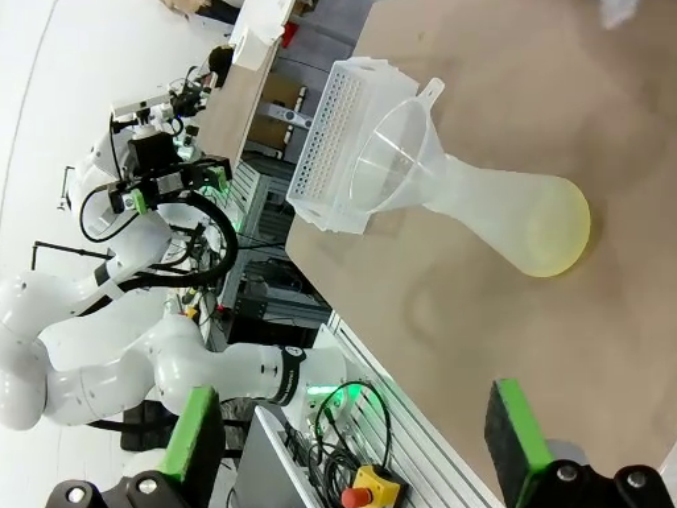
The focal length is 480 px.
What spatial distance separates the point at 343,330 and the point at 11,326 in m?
0.674

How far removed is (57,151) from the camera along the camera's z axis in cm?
384.3

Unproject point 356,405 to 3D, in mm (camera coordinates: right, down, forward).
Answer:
(37, 303, 922)

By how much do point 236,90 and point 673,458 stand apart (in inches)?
80.07

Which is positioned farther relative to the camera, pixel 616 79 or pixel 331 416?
pixel 331 416

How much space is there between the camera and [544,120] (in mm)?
494

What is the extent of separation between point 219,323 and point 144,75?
3.087 m

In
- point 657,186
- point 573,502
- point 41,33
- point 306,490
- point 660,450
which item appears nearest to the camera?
point 573,502

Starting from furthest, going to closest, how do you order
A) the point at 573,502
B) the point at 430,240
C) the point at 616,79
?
the point at 430,240 → the point at 616,79 → the point at 573,502

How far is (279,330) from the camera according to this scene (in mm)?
2347

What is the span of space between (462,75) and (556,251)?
34.6 centimetres

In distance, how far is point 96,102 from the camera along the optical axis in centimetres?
387.7

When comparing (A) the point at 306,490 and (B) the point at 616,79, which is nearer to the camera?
(B) the point at 616,79

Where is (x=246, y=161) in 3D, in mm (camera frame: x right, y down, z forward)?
(-414, -417, 2096)

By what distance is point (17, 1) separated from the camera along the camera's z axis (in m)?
3.133

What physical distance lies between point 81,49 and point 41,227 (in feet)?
5.684

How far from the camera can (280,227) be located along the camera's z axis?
2.185m

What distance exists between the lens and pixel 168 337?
85.1 cm

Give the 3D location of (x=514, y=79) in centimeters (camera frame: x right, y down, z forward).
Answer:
(22.1, -22.1, 54.9)

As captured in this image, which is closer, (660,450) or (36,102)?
(660,450)

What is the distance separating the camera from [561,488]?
8.4 cm

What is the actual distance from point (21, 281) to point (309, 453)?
67.8cm

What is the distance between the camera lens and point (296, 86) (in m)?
3.696
